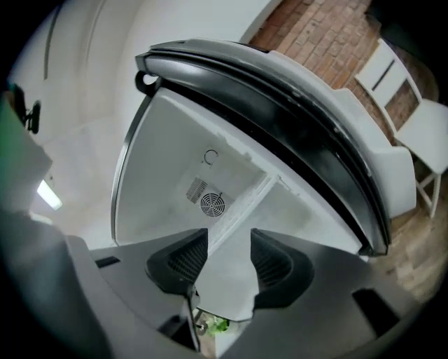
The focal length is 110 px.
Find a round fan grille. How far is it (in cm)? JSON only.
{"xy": [212, 203], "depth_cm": 32.6}
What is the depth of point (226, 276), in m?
0.293
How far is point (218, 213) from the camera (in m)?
0.328
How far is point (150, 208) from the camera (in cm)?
26.6
